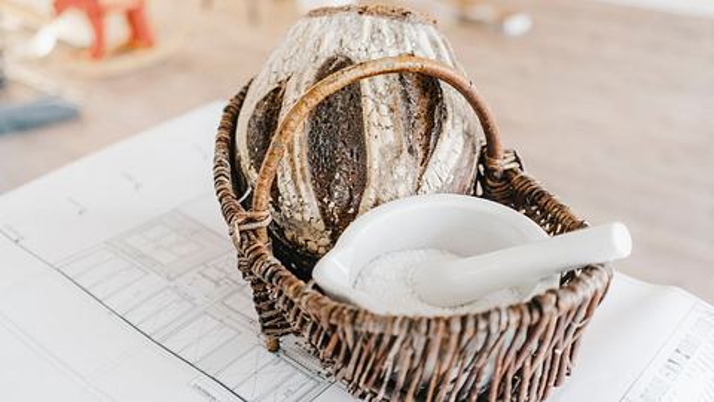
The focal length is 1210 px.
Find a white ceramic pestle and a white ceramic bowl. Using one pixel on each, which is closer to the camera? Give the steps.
White ceramic pestle: pixel (518, 264), depth ≈ 78.8 cm
White ceramic bowl: pixel (423, 233), depth ≈ 87.2 cm
Comparison: 78.8 < 87.2
Closer: white ceramic pestle
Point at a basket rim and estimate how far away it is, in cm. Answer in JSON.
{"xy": [354, 314], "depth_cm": 76.0}
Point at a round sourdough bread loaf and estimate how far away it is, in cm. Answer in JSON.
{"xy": [354, 125], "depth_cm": 89.3}
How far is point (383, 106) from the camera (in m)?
0.897
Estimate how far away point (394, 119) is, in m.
0.897
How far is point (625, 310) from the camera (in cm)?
96.2
